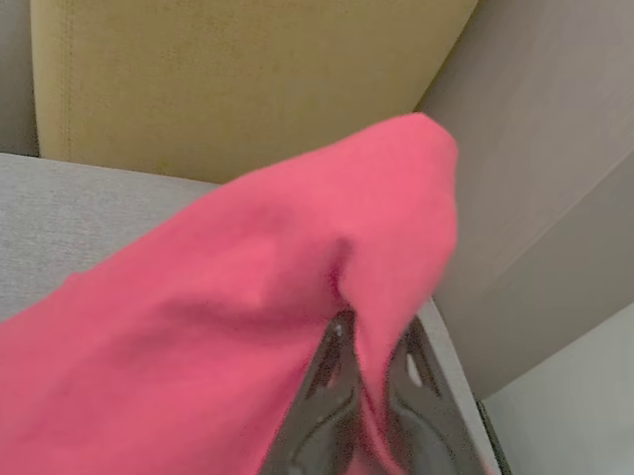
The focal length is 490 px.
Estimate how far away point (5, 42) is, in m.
0.402
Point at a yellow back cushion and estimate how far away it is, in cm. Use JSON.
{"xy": [228, 17], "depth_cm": 31.9}
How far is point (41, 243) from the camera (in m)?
0.264
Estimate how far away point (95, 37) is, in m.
0.324
